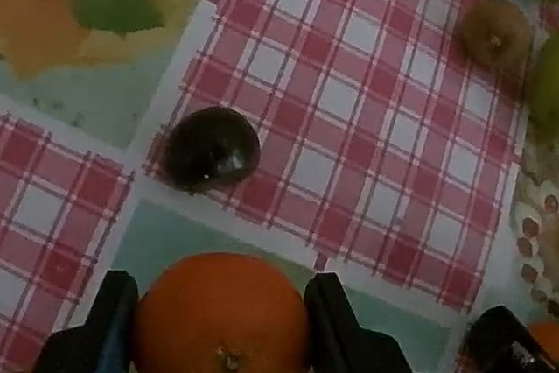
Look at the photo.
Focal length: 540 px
the dark plum at (210, 148) broader than 0.04 meters
(Y/N) N
please estimate depth for the dark plum at (210, 148)
(in meters) Use a full sentence. The dark plum at (210, 148) sits 0.143 meters from the camera.
